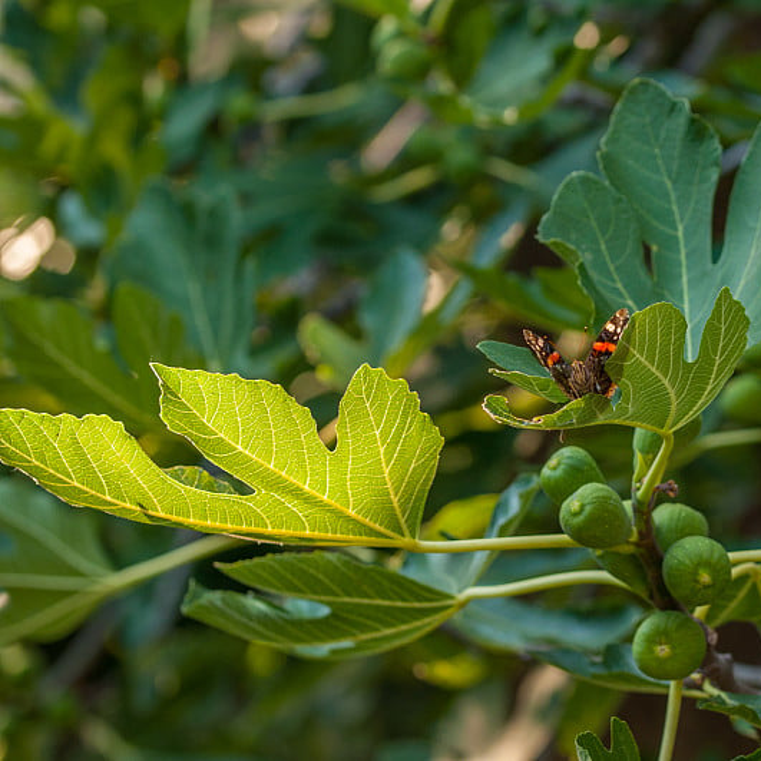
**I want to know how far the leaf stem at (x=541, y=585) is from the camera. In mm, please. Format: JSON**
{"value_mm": 732}

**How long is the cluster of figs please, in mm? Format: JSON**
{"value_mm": 98}

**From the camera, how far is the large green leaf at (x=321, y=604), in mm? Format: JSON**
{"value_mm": 724}

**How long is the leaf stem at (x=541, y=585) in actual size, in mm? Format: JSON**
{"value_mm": 71}

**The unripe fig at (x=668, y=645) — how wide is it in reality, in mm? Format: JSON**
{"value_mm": 28}

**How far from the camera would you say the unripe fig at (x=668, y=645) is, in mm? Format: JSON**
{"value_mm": 675}

